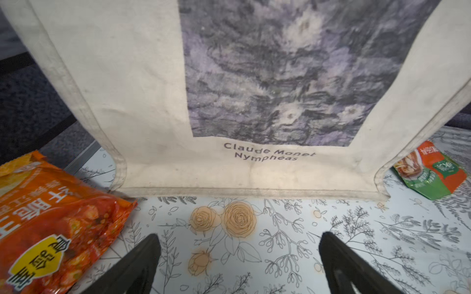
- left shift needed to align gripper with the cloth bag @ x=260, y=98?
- no
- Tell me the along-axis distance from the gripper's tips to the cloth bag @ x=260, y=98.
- 2.7 in in the pointing direction.
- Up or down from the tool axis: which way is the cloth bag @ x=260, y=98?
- Move the gripper up.
